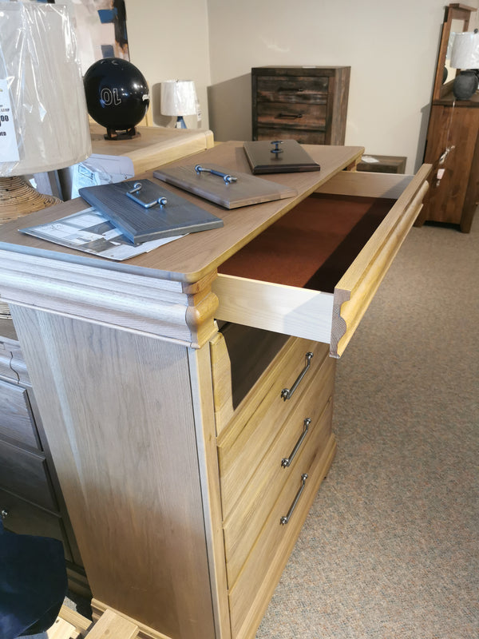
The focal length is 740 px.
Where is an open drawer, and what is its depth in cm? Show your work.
Pixel: (322, 259)
Edge pixels: (236, 323), (429, 169)
Span in the image = √((429 - 236)² + (323 - 169)²) = 247 px
True span ≈ 68.0 cm
Depth = focal length · true span / span in the image = 740 · 68.0 / 247 = 203.7 cm
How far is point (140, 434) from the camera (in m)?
1.926
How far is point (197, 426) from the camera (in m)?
1.820
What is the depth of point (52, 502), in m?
2.362
